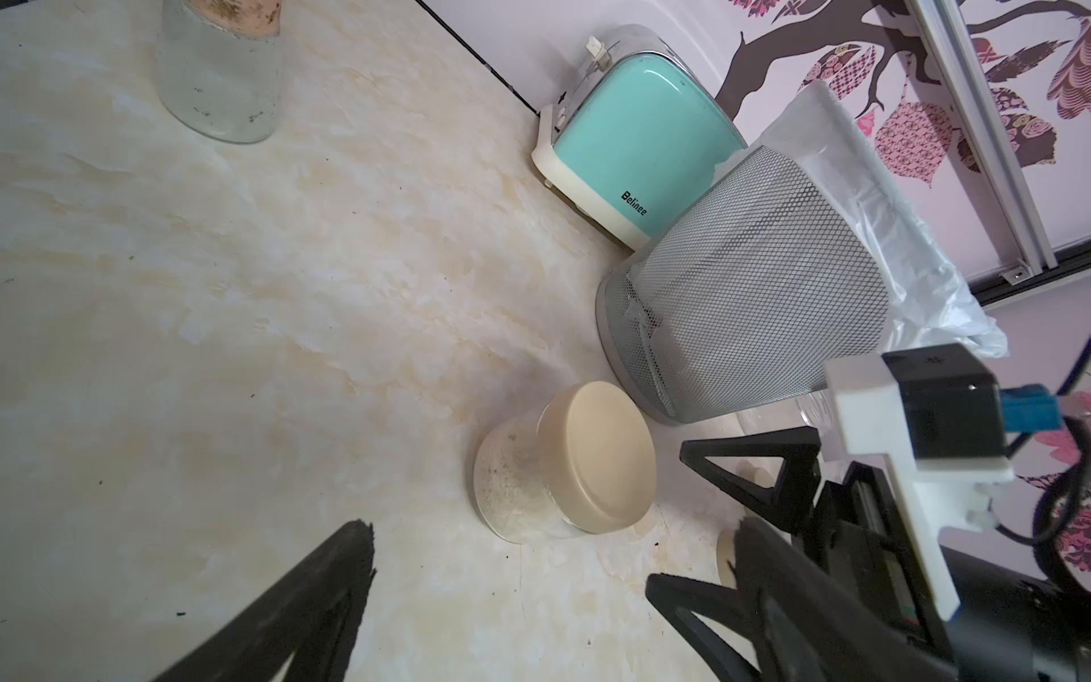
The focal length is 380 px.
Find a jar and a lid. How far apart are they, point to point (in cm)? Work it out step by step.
Jar: at (566, 462), depth ≈ 20.1 cm
Lid: at (596, 450), depth ≈ 21.4 cm
Offset in the image plane ≈ 1.8 cm
Depth offset = 21.4 - 20.1 = 1.3 cm
Distance = √(offset in the image plane² + depth offset²) = √(1.8² + 1.3²) = 2.2 cm
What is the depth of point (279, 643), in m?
0.062
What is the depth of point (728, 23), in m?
0.512
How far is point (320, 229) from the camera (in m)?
0.282
